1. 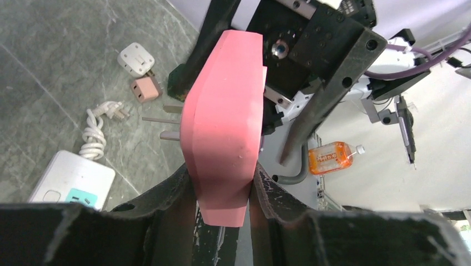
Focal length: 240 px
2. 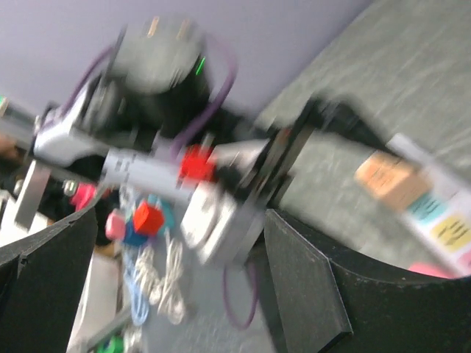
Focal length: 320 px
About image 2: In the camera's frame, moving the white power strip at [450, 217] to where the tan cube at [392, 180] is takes 6.4 centimeters to the left, 4.4 centimeters up and 1.1 centimeters forward.
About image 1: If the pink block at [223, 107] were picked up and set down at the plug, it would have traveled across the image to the left.
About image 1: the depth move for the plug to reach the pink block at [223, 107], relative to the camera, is closer
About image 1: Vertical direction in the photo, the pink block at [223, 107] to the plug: up.
